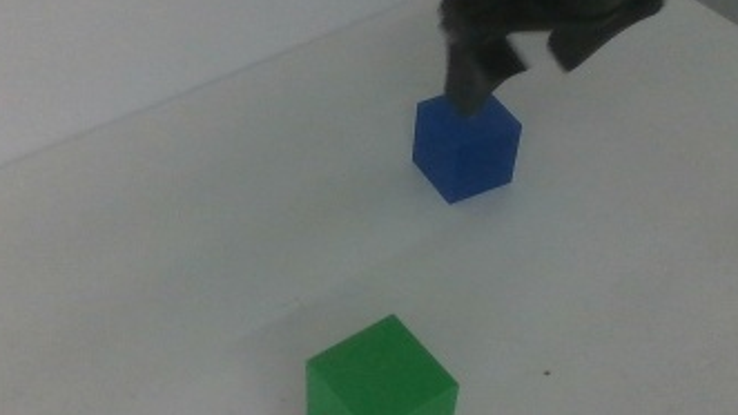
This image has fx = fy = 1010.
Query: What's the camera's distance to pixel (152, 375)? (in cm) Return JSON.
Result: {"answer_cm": 56.9}
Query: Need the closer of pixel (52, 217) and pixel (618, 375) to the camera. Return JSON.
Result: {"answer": "pixel (618, 375)"}
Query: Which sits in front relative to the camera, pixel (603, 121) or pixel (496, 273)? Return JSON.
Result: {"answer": "pixel (496, 273)"}
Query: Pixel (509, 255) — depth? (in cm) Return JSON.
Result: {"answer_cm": 62.4}
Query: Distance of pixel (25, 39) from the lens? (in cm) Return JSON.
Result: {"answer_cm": 64.4}
